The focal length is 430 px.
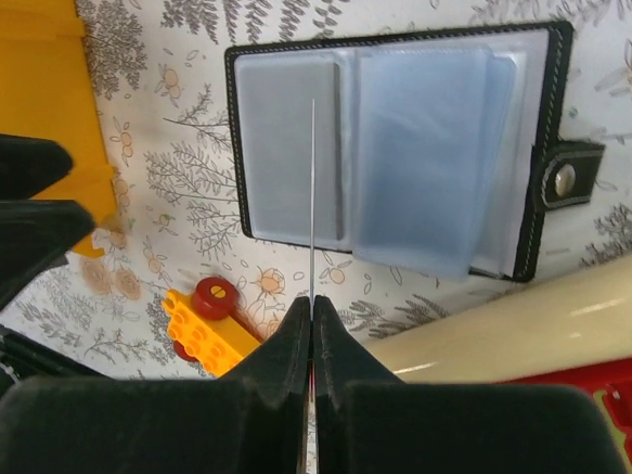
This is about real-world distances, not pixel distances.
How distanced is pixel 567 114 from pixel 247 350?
0.209m

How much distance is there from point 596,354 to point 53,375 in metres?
0.500

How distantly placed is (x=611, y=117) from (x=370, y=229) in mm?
104

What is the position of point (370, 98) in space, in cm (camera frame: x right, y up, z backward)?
(2.3, 6.0, -18.4)

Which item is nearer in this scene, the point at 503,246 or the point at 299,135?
the point at 503,246

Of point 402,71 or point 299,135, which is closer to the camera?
point 402,71

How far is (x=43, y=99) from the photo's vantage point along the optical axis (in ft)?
0.832

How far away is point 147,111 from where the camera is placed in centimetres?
26.7

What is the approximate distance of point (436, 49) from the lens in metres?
0.175

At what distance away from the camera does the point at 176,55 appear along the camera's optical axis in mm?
242

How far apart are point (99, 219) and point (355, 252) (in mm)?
195

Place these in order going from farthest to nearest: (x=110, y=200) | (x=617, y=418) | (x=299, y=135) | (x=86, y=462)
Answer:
(x=110, y=200), (x=299, y=135), (x=617, y=418), (x=86, y=462)

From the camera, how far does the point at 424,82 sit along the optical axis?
0.570 ft

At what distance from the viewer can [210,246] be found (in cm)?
27.9

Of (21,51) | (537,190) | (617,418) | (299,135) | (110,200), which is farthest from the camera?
(110,200)

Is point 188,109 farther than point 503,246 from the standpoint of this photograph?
Yes

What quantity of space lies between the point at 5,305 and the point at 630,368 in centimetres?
22.2

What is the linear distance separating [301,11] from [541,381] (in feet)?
0.636

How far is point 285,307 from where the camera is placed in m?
0.265

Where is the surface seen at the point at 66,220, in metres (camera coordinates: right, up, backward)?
(-0.084, 0.005, -0.143)

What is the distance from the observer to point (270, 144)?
0.724 feet

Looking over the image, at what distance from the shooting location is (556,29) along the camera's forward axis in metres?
0.153

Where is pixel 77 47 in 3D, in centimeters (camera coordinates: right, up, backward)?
(-15.0, 11.9, -26.9)
